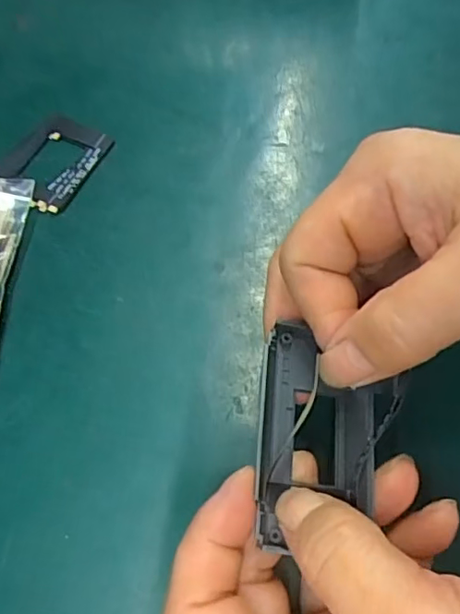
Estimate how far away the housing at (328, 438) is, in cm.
18.3
